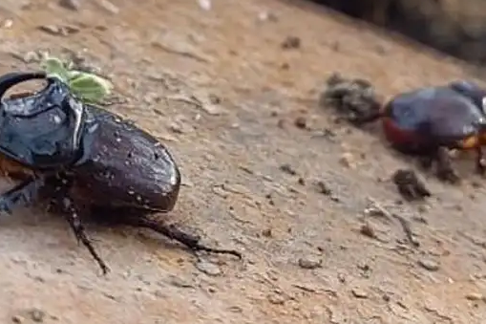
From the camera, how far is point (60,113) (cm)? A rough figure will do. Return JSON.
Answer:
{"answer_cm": 26}
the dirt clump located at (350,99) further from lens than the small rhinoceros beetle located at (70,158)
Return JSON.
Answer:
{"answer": true}
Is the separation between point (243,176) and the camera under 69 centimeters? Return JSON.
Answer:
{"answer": true}
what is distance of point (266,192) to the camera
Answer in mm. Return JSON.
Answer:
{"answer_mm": 280}
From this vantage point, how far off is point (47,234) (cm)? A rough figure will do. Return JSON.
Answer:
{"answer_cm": 25}
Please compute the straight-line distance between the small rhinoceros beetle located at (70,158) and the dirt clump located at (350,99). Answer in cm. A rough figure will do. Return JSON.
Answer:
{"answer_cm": 8}
